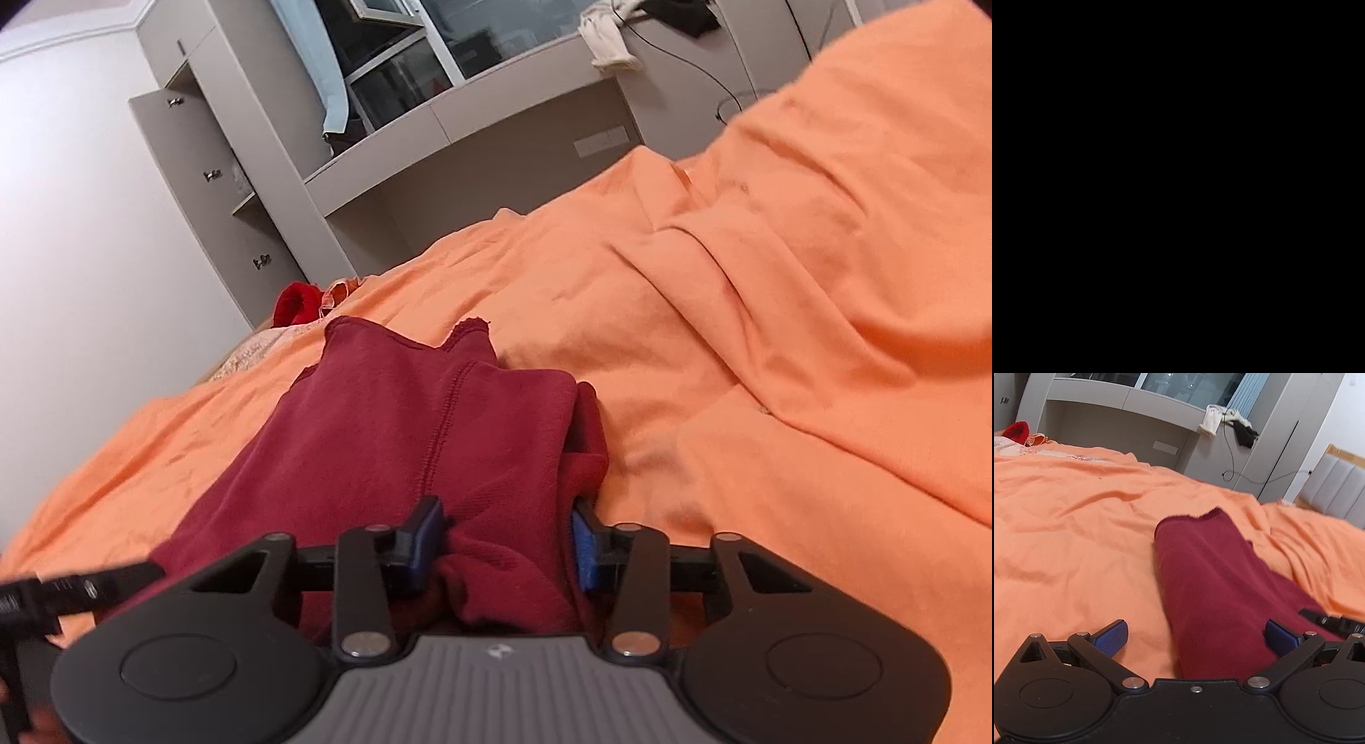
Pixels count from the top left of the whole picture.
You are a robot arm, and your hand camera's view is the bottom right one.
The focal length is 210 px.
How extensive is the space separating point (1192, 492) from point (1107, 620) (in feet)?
1.49

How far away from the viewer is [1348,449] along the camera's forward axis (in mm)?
1224

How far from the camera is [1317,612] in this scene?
0.23 metres

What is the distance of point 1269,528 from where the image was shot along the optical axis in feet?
1.72

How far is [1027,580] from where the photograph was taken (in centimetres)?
16.4

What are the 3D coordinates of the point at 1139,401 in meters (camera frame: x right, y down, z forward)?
(-0.345, -1.222, 1.329)

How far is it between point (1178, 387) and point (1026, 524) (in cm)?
254.9

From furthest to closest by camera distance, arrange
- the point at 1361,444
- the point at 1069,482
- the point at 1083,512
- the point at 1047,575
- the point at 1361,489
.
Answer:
the point at 1361,444 > the point at 1361,489 > the point at 1069,482 > the point at 1083,512 > the point at 1047,575

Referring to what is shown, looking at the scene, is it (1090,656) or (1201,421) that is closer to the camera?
(1090,656)

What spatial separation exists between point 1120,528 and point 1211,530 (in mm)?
132

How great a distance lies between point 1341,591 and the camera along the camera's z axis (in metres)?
0.40

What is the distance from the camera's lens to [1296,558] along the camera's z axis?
16.40 inches

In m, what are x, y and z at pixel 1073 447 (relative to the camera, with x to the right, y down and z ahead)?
(-0.586, -0.605, 0.953)

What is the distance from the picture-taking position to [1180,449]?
2.07 m

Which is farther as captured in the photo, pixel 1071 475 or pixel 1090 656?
pixel 1071 475

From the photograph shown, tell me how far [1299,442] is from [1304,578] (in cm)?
190.6

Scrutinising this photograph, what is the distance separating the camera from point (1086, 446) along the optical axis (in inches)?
74.67
